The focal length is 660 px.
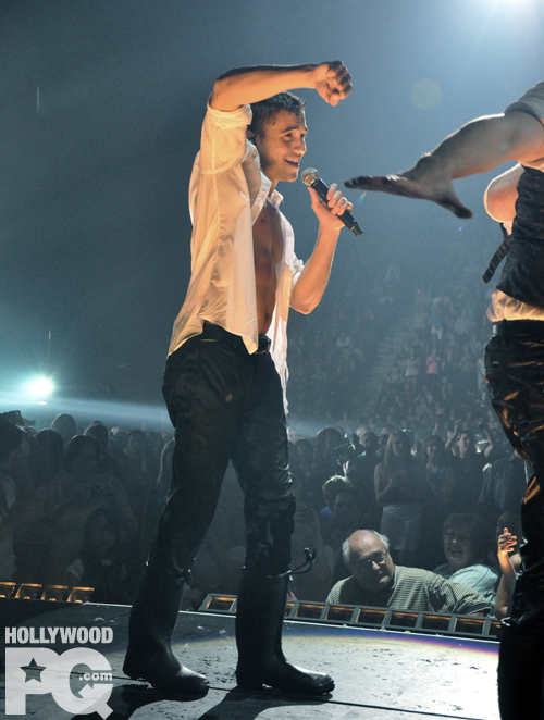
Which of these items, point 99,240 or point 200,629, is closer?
point 200,629

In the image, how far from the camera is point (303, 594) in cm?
317

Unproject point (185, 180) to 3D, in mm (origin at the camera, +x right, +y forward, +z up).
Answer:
(-1117, 8555, 2326)

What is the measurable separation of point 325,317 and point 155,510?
22.6ft

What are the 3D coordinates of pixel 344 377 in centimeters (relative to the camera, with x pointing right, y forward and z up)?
(96, 881, -24)

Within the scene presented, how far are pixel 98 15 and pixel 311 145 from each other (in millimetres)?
4171

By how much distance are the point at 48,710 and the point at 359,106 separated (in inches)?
383

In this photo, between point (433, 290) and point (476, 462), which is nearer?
point (476, 462)

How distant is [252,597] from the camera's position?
1505mm

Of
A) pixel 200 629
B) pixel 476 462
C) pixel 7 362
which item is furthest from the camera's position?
pixel 7 362

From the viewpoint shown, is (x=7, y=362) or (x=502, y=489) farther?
(x=7, y=362)

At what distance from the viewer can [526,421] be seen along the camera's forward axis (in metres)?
1.02

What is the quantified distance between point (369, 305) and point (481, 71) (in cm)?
364

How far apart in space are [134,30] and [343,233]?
5.46 metres

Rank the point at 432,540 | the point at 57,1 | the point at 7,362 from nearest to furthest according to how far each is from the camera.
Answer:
the point at 432,540 → the point at 57,1 → the point at 7,362

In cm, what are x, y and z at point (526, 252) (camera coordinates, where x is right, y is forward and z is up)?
(40, 104, 17)

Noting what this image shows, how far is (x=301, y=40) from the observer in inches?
298

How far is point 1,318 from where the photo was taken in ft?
24.3

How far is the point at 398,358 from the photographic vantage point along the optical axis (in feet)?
28.1

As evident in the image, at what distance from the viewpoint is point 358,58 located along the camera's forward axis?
851cm

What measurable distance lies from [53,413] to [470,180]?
7.42 meters

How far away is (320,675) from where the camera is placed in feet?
4.70

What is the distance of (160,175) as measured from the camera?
8250mm
